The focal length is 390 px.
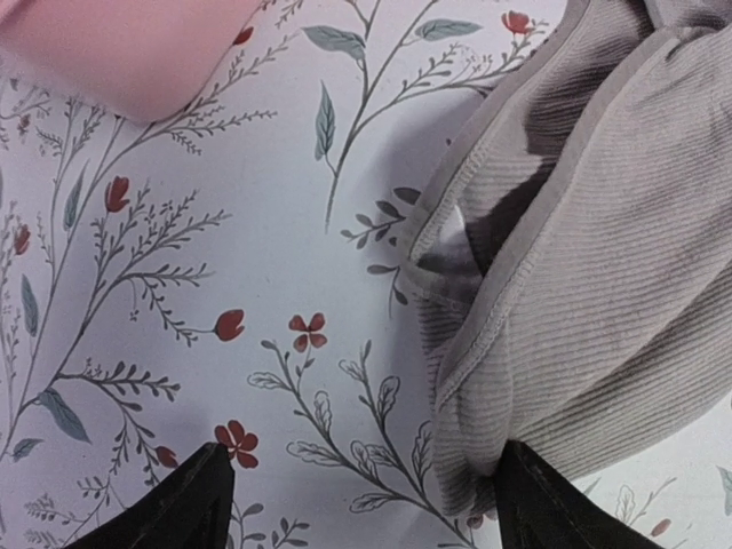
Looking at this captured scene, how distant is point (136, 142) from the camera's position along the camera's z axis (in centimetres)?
13.4

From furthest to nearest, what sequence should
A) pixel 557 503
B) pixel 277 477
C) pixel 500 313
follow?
pixel 277 477 → pixel 500 313 → pixel 557 503

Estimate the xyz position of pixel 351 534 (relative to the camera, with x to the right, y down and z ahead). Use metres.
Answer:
(-0.003, 0.084, 0.104)

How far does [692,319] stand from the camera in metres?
0.079

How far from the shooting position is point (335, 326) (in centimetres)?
11.2

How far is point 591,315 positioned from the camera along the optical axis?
0.279 feet

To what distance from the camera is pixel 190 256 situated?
12.3cm

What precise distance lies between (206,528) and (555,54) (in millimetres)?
172

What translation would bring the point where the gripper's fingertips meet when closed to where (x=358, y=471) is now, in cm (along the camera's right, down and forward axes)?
(-0.2, 0.9, 1.2)

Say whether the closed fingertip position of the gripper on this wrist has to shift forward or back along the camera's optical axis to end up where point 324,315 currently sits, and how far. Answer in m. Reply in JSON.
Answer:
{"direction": "forward", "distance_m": 0.019}

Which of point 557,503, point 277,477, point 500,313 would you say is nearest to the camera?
point 557,503

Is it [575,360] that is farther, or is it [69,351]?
[69,351]

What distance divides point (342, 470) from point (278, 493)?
0.94 inches

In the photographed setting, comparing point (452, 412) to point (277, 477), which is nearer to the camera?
point (452, 412)

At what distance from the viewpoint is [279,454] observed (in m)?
0.110

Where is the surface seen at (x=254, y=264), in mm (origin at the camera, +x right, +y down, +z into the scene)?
(-34, -1, 118)

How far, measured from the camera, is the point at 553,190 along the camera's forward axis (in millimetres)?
84

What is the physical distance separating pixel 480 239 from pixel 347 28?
91 millimetres

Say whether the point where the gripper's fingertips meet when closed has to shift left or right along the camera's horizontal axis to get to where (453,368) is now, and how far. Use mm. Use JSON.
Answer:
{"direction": "right", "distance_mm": 20}

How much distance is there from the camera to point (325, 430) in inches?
4.29

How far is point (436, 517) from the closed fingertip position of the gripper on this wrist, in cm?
3.3

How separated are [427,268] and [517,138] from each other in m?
0.046

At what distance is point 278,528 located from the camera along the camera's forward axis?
0.107 m

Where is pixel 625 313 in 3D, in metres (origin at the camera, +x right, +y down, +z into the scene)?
(0.067, 0.011, 0.083)

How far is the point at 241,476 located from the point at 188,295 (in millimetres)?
63

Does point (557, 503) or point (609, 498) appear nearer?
point (557, 503)

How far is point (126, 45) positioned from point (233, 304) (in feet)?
0.284
